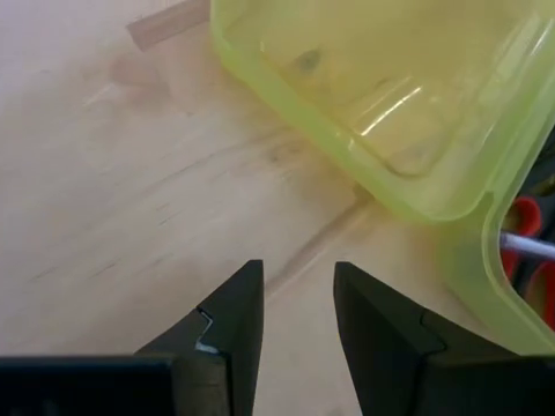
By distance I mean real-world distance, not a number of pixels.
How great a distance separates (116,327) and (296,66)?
137 millimetres

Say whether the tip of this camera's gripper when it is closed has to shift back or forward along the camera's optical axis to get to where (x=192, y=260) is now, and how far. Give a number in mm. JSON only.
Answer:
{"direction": "forward", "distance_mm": 37}

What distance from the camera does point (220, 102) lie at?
161 millimetres

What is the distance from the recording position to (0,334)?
119mm

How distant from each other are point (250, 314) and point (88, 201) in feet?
0.298

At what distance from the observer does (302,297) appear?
0.162m

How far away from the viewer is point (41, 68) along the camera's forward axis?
136 millimetres

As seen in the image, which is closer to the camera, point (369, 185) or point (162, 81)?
point (162, 81)

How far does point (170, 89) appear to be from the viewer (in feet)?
0.504

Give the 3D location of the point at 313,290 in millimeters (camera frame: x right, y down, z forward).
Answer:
(16, 36, 165)

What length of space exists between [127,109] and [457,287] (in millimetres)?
178

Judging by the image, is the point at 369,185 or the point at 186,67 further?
the point at 369,185

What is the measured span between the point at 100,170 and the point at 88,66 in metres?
0.041

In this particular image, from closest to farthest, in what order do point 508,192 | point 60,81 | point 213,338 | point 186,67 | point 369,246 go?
point 213,338, point 60,81, point 186,67, point 369,246, point 508,192

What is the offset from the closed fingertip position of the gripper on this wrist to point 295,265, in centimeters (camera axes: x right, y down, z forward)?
(0.1, 0.5, 5.4)

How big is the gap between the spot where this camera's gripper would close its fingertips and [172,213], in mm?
63

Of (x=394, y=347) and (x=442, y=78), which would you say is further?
(x=442, y=78)

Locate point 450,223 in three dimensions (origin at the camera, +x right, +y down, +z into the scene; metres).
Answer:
(0.088, 0.008, 0.193)

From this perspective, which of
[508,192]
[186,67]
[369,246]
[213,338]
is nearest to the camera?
[213,338]

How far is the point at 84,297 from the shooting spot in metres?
0.130

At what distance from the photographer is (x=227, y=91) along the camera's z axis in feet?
0.535

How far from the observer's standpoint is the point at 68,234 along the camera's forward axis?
5.16 inches

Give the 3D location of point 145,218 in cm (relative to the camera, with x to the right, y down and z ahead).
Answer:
(-5.1, 0.4, 14.2)

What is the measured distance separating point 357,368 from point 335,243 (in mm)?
89

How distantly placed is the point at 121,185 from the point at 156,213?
1.7 cm

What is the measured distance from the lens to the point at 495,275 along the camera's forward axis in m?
0.189

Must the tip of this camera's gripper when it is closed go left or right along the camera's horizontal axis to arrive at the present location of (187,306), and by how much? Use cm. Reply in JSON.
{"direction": "left", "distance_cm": 4.1}
